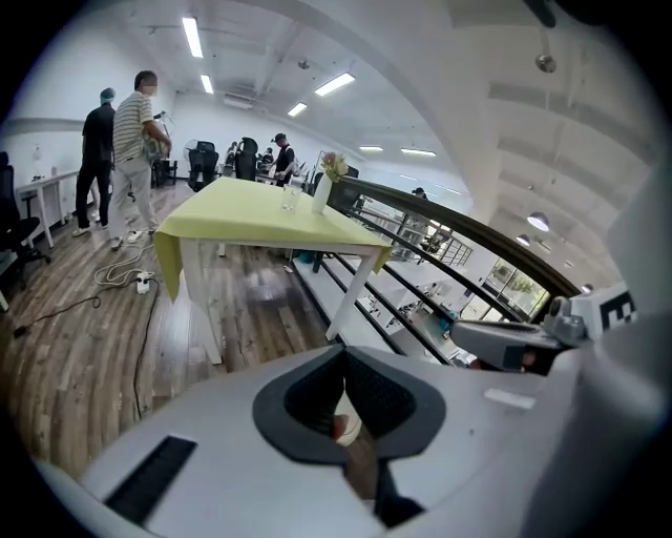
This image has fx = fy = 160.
Seen from the camera, the flower vase @ [322, 191] lies at a depth of 77.5 centimetres.
From the lens, the spot at [464, 306] is about 540.6 centimetres away.
The range from the camera to the spot at [210, 287] is 108.7 centimetres.
The spot at [336, 280] lies at roughly 135.5 centimetres from the camera.
The distance from the camera to the spot at [223, 364] is 68.1 centimetres.
Seen from the camera, the spot at [207, 161] lies at a depth of 203.2 centimetres.
Along the camera's viewing axis, the spot at [358, 307] is 110.9 centimetres out.
